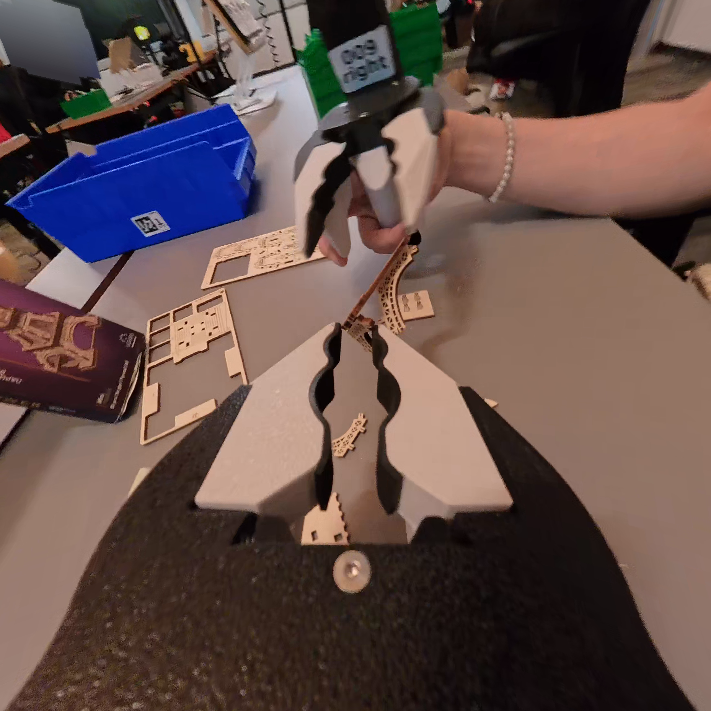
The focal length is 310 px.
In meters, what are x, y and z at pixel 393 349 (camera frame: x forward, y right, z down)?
(0.114, 0.014, -0.002)

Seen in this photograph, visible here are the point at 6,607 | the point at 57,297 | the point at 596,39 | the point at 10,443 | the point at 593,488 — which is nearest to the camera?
the point at 593,488

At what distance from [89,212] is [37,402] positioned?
1.085 feet

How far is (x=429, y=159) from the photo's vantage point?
6.38 inches

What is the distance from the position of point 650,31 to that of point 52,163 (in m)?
4.98

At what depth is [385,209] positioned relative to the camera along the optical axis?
24.1 centimetres

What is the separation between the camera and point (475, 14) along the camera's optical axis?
29.26 inches

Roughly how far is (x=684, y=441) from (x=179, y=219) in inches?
22.36

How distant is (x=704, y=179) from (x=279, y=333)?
364 millimetres

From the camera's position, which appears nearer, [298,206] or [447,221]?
[298,206]

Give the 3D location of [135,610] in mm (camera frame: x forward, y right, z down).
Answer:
(47, -34, 39)

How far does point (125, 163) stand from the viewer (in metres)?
0.54

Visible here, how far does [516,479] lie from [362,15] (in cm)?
27.1

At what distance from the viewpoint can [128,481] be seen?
0.720ft

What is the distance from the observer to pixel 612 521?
0.15m

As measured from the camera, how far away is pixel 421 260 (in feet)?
1.01

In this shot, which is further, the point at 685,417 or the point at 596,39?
the point at 596,39

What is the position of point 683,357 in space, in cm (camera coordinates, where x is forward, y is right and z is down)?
(19.1, 20.4, 0.1)

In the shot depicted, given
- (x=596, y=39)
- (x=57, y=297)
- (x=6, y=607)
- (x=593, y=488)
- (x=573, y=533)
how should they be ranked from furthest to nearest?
1. (x=596, y=39)
2. (x=57, y=297)
3. (x=6, y=607)
4. (x=593, y=488)
5. (x=573, y=533)

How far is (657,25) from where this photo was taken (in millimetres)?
2513

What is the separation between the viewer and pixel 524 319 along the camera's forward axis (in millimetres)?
236

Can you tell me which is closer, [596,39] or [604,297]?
[604,297]

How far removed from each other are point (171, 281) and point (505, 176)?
0.38 metres
